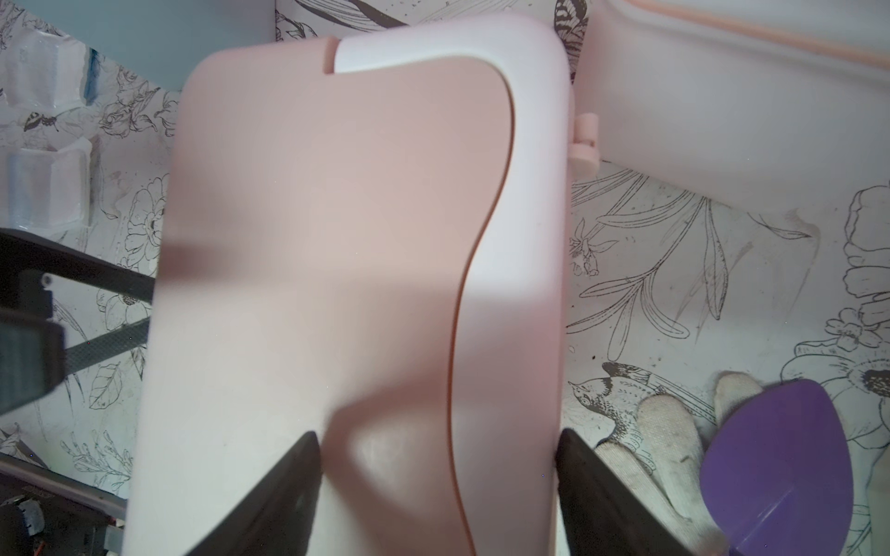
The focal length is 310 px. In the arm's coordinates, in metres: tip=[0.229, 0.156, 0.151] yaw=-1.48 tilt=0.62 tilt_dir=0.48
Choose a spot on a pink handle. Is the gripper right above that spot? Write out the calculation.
Pink handle: at (584, 148)
Where the gripper would land: (438, 451)
Offset right in the picture ≈ 0.044 m
Offset up in the picture ≈ 0.084 m
Picture right, in the arm's axes = (cos(yaw), sin(yaw)) = (cos(-1.48), sin(-1.48)) = (0.091, -0.996)
Picture up, in the arm's axes = (-sin(yaw), cos(yaw)) = (0.996, 0.091)
Move = offset right × picture right + offset up × picture up = 0.044 × (0.091, -0.996) + 0.084 × (0.996, 0.091) = (0.088, -0.036) m
Target = tip + move = (0.229, 0.156) + (0.088, -0.036) = (0.317, 0.120) m
Length of the move = √(0.088² + (-0.036)²) = 0.095 m
Lined up (within 0.02 m)? 0.095 ≥ 0.02, so no
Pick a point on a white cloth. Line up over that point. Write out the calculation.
White cloth: at (664, 433)
Where the gripper would land: (438, 451)
Offset right in the picture ≈ 0.111 m
Offset up in the picture ≈ -0.033 m, after correcting for the viewing angle (in raw pixels, the point is above the landing spot)
Picture right, in the arm's axes = (cos(yaw), sin(yaw)) = (cos(-1.48), sin(-1.48)) = (0.091, -0.996)
Picture up, in the arm's axes = (-sin(yaw), cos(yaw)) = (0.996, 0.091)
Move = offset right × picture right + offset up × picture up = 0.111 × (0.091, -0.996) + (-0.033) × (0.996, 0.091) = (-0.023, -0.114) m
Target = tip + move = (0.229, 0.156) + (-0.023, -0.114) = (0.206, 0.042) m
Length of the move = √((-0.023)² + (-0.114)²) = 0.116 m
Lined up before moving (within 0.02 m)? 0.116 ≥ 0.02, so no
